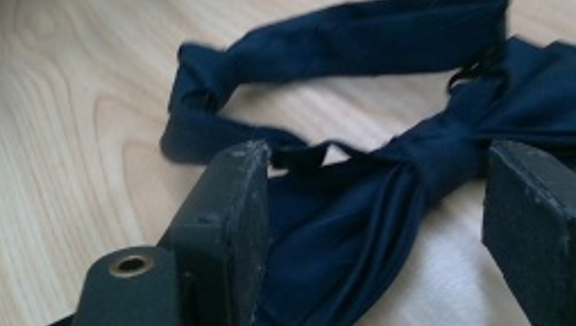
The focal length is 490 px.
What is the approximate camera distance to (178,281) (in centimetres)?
6.5

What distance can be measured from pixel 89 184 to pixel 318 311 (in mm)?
91

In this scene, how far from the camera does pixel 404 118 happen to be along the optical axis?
141mm

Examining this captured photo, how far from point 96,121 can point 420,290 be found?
0.122 meters

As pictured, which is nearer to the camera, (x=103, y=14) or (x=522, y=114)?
(x=522, y=114)

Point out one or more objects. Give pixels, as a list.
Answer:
- dark navy bow tie [450,125]

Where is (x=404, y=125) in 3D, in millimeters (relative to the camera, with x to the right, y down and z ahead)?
(34, -11, 140)

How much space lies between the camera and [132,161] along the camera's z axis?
159mm

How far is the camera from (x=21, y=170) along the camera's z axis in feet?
0.555

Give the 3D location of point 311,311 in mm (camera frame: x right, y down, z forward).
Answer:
(5, 29, 98)

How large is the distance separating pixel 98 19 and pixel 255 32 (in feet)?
0.308

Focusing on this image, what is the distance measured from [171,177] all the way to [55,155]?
4.6 centimetres

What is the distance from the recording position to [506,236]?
0.272ft

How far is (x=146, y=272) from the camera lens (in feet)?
0.217

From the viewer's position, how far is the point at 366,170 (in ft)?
0.373

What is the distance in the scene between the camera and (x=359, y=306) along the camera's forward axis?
10.1 cm

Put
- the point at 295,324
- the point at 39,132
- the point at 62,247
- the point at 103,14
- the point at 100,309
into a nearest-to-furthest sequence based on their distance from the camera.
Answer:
the point at 100,309, the point at 295,324, the point at 62,247, the point at 39,132, the point at 103,14

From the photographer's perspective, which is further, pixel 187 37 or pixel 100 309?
pixel 187 37
